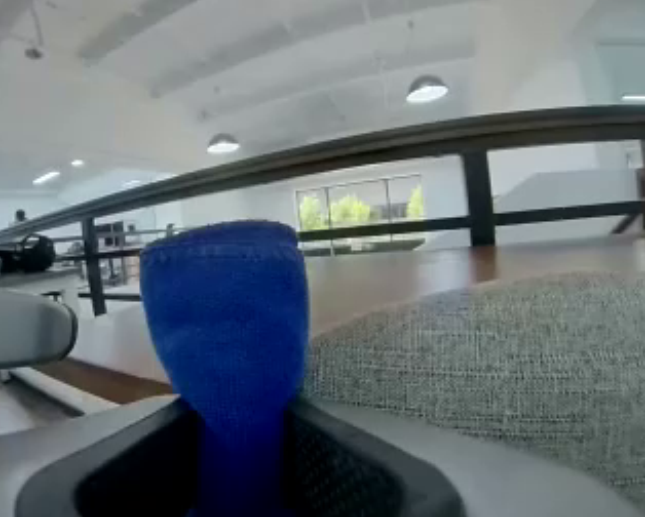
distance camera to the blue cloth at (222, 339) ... 0.3 feet.
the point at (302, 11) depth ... 11.6 feet.
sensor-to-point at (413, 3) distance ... 11.6 feet.
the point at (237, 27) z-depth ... 11.8 feet.
